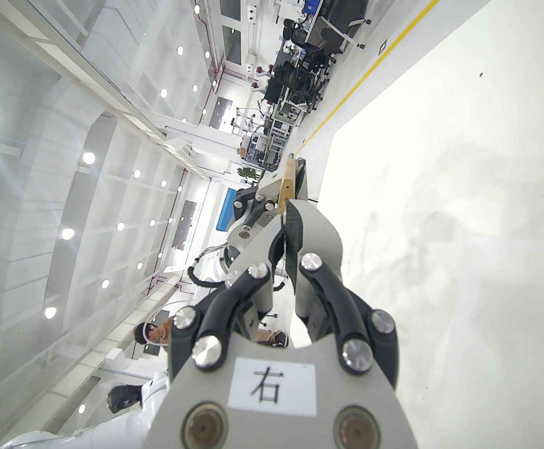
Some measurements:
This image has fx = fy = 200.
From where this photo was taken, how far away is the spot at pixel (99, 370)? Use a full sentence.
As far as I can tell, the spot at pixel (99, 370) is 368 cm from the camera.

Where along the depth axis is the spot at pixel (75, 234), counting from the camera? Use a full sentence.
The depth at the spot at pixel (75, 234) is 338 cm.

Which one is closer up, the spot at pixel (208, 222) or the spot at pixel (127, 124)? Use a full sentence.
Looking at the spot at pixel (208, 222) and the spot at pixel (127, 124), what sits nearer the lens is the spot at pixel (127, 124).

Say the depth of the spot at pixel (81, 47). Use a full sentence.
From the viewpoint of this photo, the spot at pixel (81, 47) is 265 cm away.

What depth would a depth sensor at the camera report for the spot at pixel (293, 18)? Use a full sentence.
As far as I can tell, the spot at pixel (293, 18) is 357 cm from the camera.

